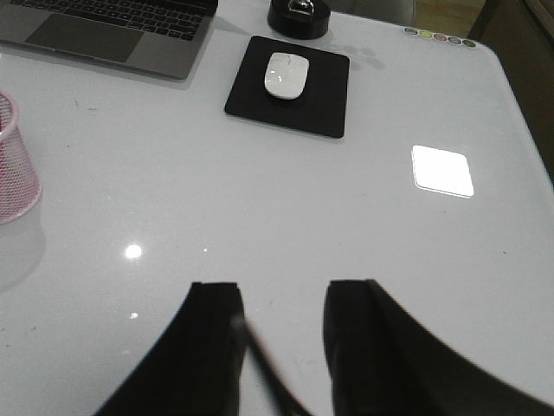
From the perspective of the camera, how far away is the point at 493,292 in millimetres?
450

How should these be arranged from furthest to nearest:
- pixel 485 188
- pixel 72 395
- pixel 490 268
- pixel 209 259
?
pixel 485 188 → pixel 490 268 → pixel 209 259 → pixel 72 395

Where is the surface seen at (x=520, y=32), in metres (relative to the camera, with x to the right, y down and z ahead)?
(0.769, -0.516, 1.341)

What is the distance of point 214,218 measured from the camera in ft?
1.49

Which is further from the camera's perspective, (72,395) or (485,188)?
(485,188)

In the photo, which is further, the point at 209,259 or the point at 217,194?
the point at 217,194

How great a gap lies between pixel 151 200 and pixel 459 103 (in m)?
0.49

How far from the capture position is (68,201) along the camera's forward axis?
43.9 centimetres

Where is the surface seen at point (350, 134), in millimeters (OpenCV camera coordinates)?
(103, -86, 579)

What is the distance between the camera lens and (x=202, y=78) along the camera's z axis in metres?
0.61

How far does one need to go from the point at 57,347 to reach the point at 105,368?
43 millimetres

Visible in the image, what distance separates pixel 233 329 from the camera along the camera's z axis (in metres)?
0.09

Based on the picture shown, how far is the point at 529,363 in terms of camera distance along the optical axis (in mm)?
405

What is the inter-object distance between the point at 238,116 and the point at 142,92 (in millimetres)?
131

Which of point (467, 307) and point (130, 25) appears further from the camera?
point (130, 25)

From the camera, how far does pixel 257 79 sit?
623mm

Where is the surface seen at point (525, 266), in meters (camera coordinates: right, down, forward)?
(0.281, 0.076, 0.480)

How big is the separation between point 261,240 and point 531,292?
0.962 ft

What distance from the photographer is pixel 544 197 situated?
0.56 m

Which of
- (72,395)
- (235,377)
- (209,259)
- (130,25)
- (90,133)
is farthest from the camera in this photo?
(130,25)

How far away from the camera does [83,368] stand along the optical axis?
0.34 m

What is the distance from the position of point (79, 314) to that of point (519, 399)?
1.219 ft

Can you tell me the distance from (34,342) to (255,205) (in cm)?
24.1
